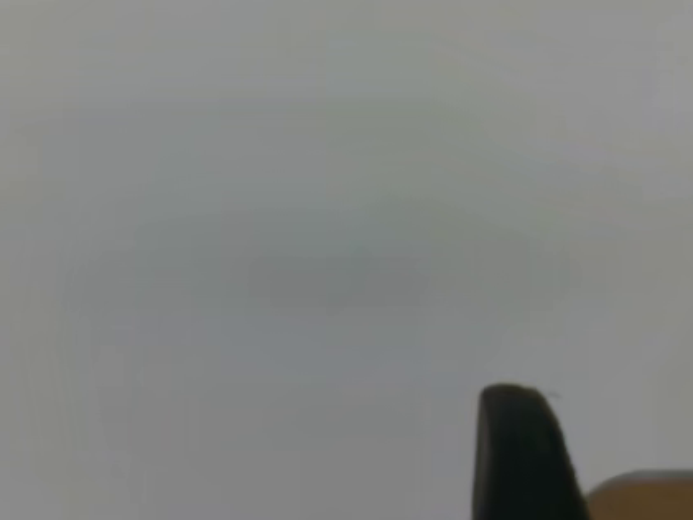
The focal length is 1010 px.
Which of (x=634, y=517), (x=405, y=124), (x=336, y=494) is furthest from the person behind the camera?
(x=634, y=517)

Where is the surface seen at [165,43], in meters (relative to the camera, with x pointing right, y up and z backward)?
(-0.100, 0.120, -0.552)

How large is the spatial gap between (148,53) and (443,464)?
272 millimetres

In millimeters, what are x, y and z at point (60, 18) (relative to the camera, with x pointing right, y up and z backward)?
(-159, 135, -558)

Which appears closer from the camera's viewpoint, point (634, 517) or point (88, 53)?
point (88, 53)

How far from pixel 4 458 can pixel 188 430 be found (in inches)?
3.23

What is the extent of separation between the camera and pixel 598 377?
47.3 cm

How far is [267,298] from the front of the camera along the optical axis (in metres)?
0.488

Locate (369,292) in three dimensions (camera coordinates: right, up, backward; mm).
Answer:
(11, -16, -490)

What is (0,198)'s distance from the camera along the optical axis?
510 millimetres

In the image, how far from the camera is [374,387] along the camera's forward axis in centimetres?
47.0

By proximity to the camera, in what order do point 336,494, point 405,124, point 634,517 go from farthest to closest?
point 634,517 → point 405,124 → point 336,494

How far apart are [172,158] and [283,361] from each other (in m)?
0.126

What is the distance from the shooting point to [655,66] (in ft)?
1.792

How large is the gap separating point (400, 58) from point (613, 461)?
0.238m

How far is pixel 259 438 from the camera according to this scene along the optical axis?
0.459m

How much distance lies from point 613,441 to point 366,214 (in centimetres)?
15.9

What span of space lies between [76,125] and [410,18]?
19.2cm

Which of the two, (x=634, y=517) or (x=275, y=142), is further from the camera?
(x=634, y=517)

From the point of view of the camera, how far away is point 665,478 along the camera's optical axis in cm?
46.0

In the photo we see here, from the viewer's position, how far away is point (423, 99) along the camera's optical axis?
537 mm

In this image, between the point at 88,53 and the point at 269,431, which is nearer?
the point at 269,431

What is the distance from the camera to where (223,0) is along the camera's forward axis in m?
0.564
